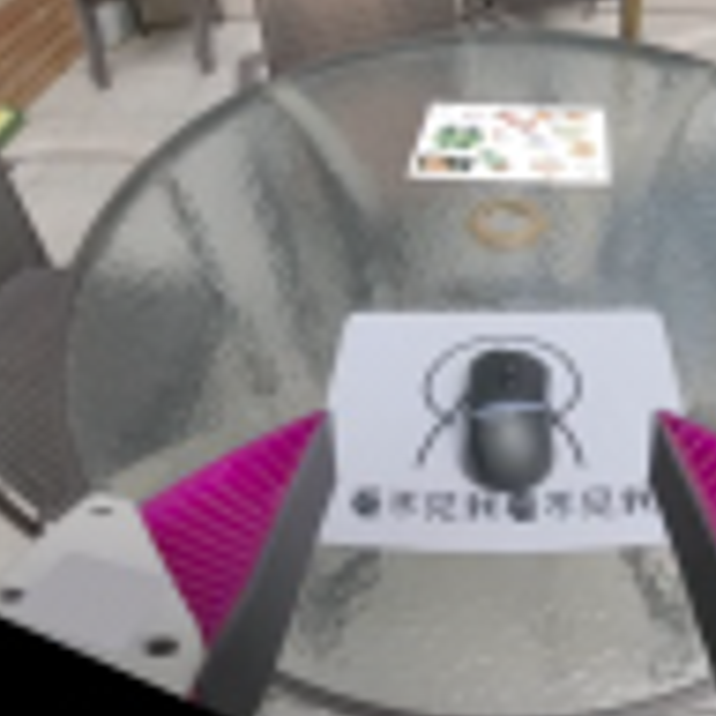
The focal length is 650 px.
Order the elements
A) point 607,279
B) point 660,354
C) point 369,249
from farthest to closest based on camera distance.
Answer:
point 369,249 → point 607,279 → point 660,354

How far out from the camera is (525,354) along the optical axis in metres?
0.481

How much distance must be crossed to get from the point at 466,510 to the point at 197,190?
0.489 m

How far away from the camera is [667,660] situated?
341mm

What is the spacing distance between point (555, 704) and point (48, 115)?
10.016 ft

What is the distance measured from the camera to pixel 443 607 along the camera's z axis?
400 mm

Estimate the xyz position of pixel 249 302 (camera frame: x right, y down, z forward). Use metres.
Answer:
(-0.100, -0.048, 0.601)

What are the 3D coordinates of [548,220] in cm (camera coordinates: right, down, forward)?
(18.3, -13.1, 60.2)

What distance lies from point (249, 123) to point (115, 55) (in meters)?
2.697

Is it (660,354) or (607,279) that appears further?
(607,279)

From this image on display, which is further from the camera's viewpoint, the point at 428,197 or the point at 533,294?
the point at 428,197

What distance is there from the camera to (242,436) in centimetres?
50.9

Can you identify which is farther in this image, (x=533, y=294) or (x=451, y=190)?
(x=451, y=190)

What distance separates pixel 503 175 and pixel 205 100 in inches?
84.09

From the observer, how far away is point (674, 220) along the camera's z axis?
0.574 metres

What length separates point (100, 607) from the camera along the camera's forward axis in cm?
9.0

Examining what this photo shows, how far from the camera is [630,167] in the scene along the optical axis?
632mm

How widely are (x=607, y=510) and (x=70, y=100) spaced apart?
3.004 metres

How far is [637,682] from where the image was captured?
338 mm

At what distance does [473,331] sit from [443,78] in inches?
17.70

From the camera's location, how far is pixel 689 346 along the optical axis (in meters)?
0.482

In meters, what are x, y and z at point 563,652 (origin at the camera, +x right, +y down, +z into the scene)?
(0.113, 0.193, 0.364)

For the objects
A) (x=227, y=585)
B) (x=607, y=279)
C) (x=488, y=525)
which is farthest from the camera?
(x=607, y=279)
